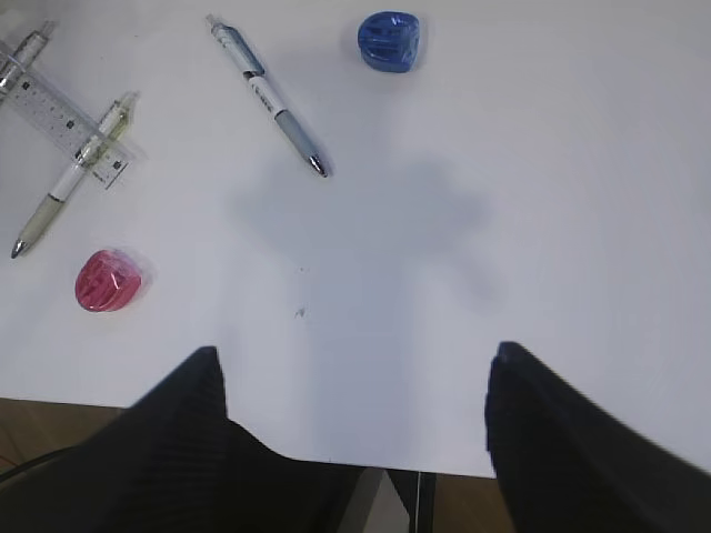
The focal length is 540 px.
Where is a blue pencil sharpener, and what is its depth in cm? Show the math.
Location: (389, 36)
Endpoints: (358, 38), (418, 44)
Size in the image = √((418 − 358)² + (44 − 38)²) = 60 px
Actual size ≈ 4.1 cm
Distance from the camera = focal length × actual size ÷ size in the image = 540 × 4.1 ÷ 60 = 36.9 cm
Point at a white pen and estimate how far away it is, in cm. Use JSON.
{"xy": [114, 121], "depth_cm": 40.2}
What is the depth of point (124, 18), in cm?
41.7
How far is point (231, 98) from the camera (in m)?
0.40
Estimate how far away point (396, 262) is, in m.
0.37
